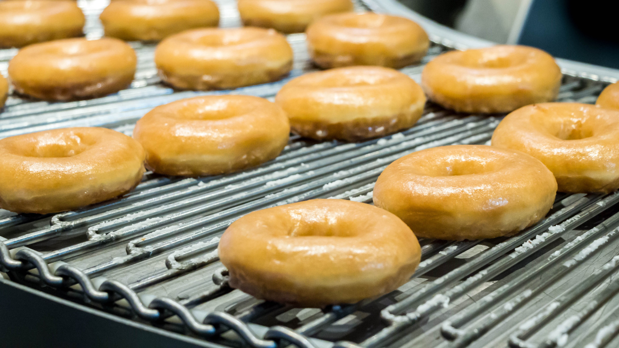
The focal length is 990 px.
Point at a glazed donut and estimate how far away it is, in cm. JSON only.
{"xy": [318, 253], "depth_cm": 43.8}
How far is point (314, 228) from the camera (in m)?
0.474
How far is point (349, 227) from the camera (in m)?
0.470
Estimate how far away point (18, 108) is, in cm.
65.0
